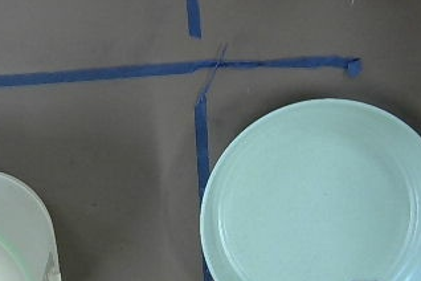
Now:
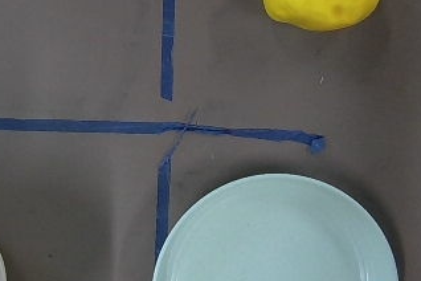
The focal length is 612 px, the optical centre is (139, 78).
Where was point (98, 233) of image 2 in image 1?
[140, 179]
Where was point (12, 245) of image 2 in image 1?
[56, 199]
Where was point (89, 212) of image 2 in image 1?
[129, 159]
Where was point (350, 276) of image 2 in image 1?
[399, 196]
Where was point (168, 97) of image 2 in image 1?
[197, 35]
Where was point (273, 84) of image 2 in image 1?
[303, 10]
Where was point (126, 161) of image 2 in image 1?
[161, 103]
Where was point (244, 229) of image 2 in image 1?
[287, 160]
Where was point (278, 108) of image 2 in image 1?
[310, 34]
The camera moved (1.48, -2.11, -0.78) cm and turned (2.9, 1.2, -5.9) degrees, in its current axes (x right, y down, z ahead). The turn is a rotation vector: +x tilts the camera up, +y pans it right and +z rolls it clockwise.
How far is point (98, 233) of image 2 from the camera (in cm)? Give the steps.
In image 1: (140, 179)
Lens distortion: small
Without the rotation = (140, 179) rotated by (-2.9, -1.2, 5.9) degrees = (115, 210)
Disparity in y = 210 - 233 = -23 px
Pixels from centre = 210 - 78 = 132 px
Depth = (focal length × move down - pixels from centre × move ahead) / disparity = (612 × (-2.11) - 132 × (-0.78)) / (-23) = (-1291.32 - (-102.96)) / (-23) = -1188.36 / (-23) = 51.7 cm
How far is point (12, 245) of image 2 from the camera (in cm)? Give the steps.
In image 1: (56, 199)
Lens distortion: small
Without the rotation = (56, 199) rotated by (-2.9, -1.2, 5.9) degrees = (28, 222)
Disparity in y = 222 - 245 = -23 px
Pixels from centre = 222 - 78 = 144 px
Depth = (focal length × move down - pixels from centre × move ahead) / disparity = (612 × (-2.11) - 144 × (-0.78)) / (-23) = (-1291.32 - (-112.32)) / (-23) = -1179 / (-23) = 51.3 cm
